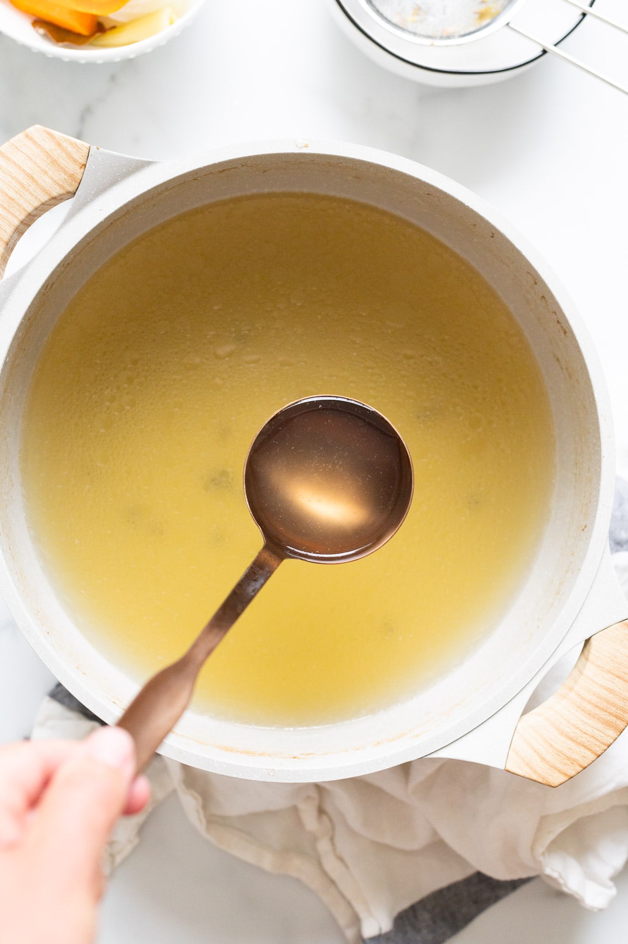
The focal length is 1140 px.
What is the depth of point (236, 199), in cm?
45.8
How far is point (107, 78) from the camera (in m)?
0.46
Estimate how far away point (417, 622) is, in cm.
47.4
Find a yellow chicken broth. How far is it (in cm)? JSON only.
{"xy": [203, 409], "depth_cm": 48.3}
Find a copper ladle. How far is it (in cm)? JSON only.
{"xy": [296, 515], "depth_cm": 43.2}
